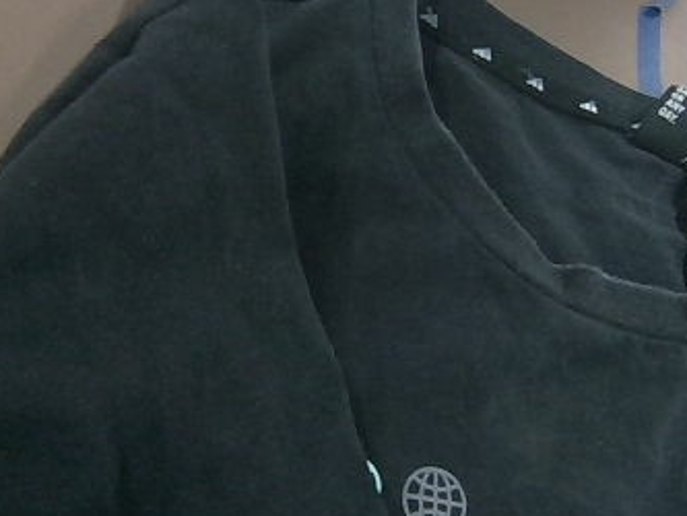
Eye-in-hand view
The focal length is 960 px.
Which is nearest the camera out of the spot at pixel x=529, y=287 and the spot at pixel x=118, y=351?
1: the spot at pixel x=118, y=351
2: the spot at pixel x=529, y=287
1
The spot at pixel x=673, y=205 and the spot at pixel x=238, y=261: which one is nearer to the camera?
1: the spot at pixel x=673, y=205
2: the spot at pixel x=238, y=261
2
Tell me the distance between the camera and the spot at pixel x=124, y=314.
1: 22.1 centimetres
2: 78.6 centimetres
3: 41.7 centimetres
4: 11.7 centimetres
1
